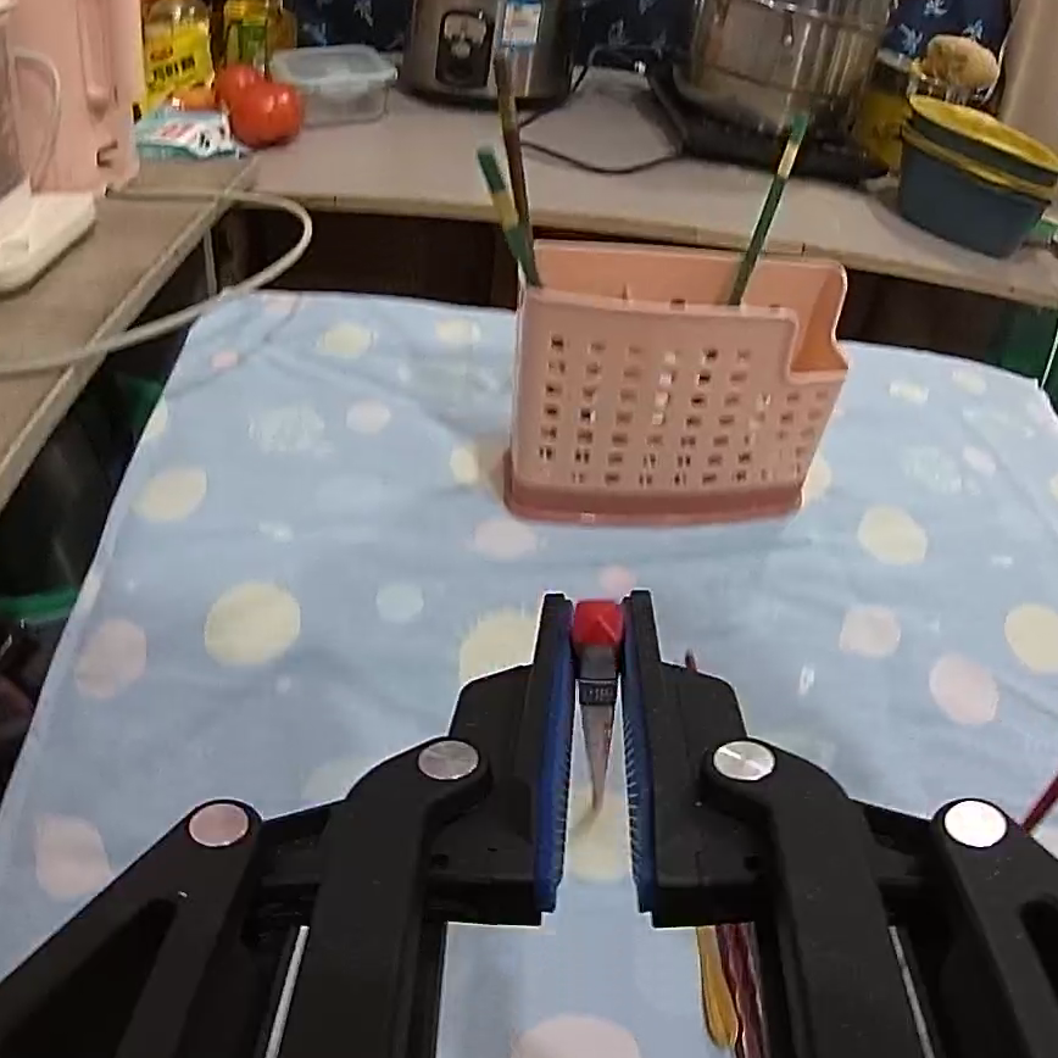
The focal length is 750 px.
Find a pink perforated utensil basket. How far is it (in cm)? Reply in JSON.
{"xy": [658, 401], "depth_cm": 39.3}
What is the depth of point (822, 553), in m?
0.437
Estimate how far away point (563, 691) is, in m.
0.097
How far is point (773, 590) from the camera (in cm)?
41.2
